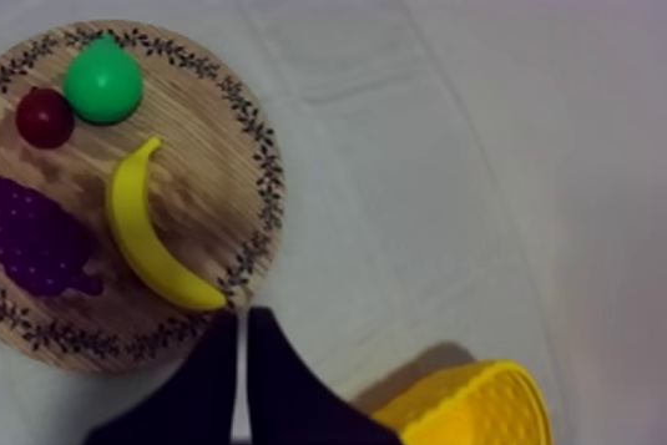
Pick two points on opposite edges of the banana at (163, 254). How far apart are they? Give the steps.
Physical span ≈ 12.6 cm
Endpoints: (124, 158), (186, 308)
Apparent span = sqrt((186 - 124)^2 + (308 - 158)^2) = 162 px
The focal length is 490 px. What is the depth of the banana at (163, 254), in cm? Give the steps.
Distance = focal length * physical span / apparent span = 490 * 12.6 / 162 = 38.1 cm
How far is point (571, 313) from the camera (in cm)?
48.0
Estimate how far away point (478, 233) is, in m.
0.492
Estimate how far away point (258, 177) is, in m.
0.414
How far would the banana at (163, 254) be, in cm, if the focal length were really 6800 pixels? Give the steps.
Distance = focal length * physical span / apparent span = 6800 * 12.6 / 162 = 528.9 cm
